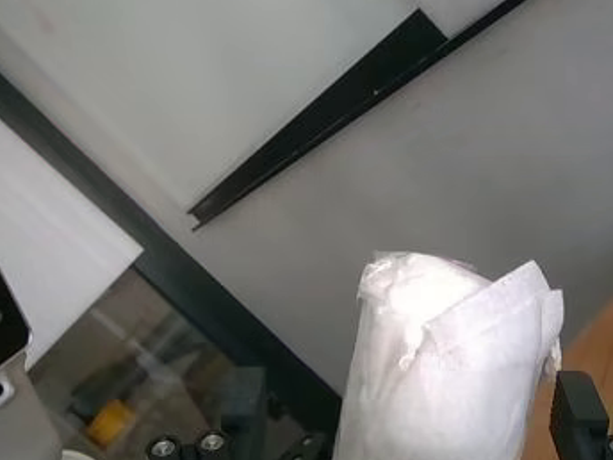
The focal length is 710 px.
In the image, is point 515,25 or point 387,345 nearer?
point 387,345

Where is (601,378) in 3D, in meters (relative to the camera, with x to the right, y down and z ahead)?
(0.232, 0.117, 0.539)

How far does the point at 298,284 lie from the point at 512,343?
1.651 meters

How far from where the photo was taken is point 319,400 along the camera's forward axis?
7.914 ft

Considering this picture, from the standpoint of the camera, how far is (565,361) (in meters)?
0.596

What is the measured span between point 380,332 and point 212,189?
5.083 ft

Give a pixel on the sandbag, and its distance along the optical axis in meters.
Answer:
(442, 368), 0.140 meters

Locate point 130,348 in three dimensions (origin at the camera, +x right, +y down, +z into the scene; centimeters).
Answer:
(-81.3, 55.1, 337.7)

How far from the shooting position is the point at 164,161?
1748mm

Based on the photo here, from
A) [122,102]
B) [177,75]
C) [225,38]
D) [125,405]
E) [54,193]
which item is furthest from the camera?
[125,405]

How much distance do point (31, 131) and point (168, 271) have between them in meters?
0.589

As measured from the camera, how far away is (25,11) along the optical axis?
160.1 centimetres

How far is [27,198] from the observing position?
2.135 meters

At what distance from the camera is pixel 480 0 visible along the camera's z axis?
2.127 feet

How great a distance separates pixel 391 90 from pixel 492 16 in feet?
0.771

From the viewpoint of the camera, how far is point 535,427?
0.563 m

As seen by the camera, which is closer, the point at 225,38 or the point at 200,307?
the point at 225,38

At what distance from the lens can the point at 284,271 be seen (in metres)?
1.789
